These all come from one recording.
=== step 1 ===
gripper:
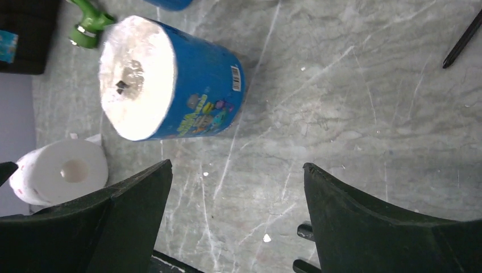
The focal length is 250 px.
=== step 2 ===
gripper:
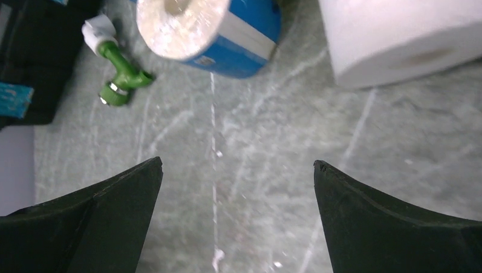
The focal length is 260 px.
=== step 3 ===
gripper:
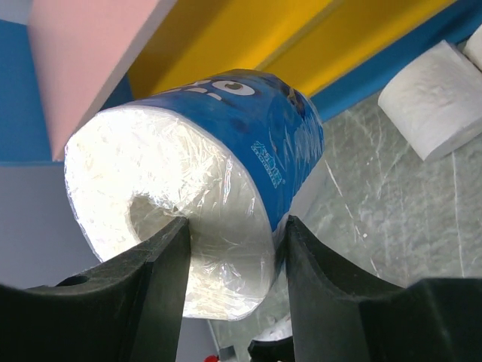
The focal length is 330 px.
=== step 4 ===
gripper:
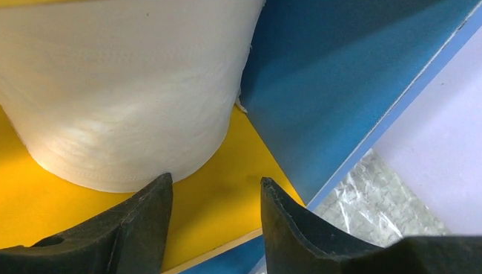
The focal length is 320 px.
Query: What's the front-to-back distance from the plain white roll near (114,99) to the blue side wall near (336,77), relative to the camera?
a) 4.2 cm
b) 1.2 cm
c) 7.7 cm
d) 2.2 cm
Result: d)
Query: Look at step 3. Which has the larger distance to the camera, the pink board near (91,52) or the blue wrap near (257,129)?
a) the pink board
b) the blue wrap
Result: a)
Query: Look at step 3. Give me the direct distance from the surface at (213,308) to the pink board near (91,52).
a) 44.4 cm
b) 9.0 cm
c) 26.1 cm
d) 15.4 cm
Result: c)
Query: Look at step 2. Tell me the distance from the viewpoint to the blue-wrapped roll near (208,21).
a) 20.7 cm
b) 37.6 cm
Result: a)
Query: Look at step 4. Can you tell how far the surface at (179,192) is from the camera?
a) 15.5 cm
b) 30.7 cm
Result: a)
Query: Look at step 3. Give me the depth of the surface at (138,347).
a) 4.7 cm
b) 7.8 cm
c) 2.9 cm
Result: b)
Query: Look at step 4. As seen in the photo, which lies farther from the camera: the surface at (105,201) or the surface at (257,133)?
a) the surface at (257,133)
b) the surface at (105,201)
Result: a)
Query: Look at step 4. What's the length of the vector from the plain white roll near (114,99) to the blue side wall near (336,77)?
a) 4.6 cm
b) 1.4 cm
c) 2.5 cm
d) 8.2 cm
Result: d)
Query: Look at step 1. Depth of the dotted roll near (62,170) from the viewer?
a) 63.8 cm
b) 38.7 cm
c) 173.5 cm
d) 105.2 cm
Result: b)
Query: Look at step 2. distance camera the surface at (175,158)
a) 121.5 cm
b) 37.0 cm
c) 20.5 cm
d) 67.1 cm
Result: b)
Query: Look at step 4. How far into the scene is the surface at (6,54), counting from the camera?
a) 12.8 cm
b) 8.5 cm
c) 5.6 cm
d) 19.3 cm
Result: b)
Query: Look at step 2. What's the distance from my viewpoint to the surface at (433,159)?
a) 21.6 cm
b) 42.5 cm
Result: a)
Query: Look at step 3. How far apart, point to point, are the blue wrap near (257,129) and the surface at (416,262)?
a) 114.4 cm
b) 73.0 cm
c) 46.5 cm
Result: c)
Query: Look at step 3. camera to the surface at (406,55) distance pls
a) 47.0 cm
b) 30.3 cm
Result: a)
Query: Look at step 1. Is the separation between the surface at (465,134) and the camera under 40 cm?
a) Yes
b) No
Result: a)
